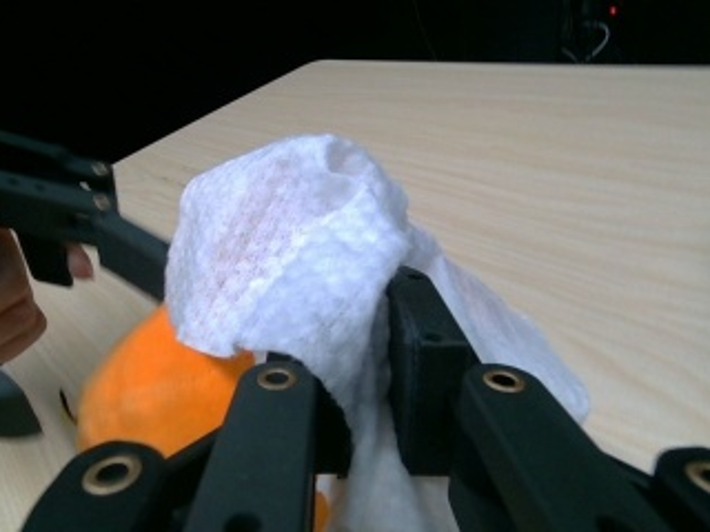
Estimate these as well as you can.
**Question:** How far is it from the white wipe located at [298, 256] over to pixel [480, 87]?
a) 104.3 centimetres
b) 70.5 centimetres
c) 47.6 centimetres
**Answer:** c

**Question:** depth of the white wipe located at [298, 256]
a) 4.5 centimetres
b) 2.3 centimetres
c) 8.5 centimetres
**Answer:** c

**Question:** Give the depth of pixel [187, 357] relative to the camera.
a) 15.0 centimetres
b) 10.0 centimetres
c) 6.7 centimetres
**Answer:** b

